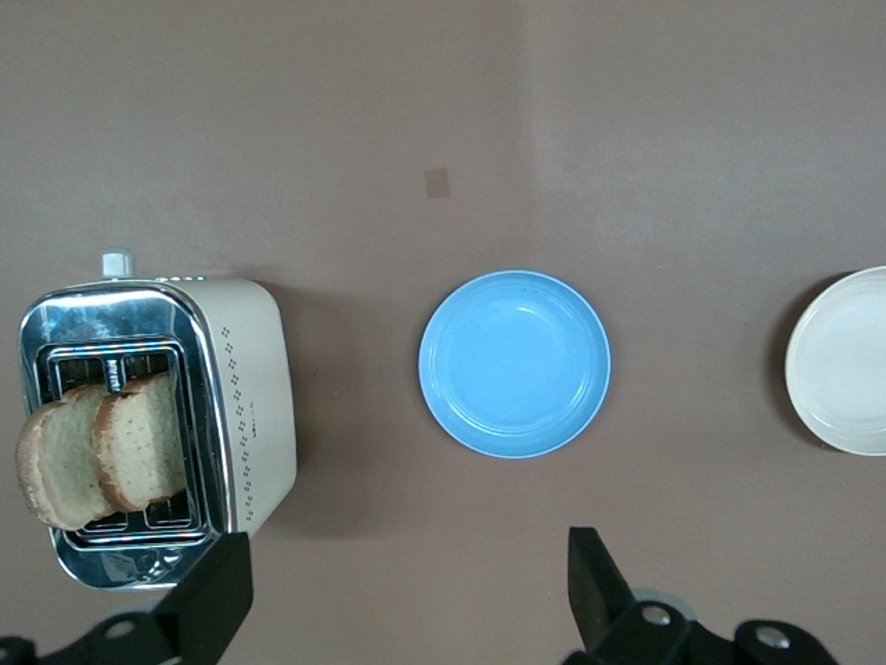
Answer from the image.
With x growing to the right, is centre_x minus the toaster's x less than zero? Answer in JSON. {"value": "no"}
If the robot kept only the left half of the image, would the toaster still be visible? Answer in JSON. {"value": "yes"}
